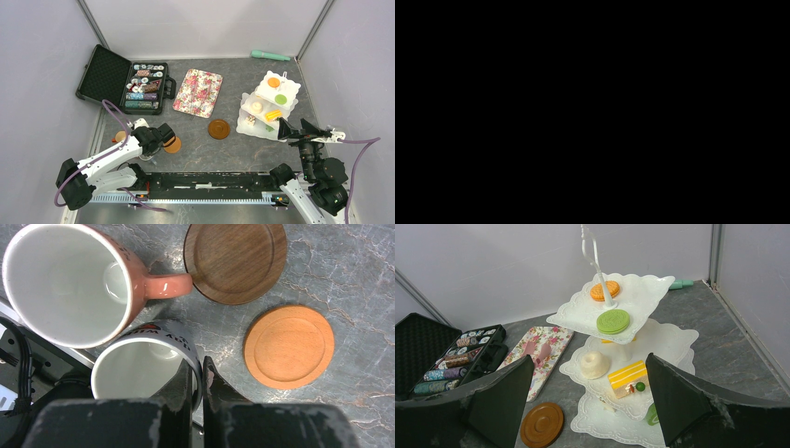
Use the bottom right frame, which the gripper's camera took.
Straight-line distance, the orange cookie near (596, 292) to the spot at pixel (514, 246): 0.56 m.
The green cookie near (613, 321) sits 0.26 m from the camera.
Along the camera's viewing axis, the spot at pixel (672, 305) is 0.66 m out.
